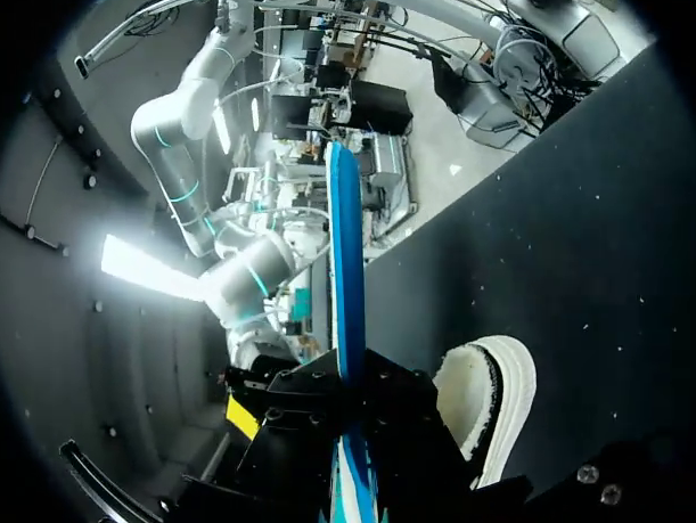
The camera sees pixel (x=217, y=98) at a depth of 0.38m.
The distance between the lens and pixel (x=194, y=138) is 0.38m.
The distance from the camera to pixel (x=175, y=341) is 3.20m.
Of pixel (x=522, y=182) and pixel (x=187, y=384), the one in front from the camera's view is pixel (x=522, y=182).
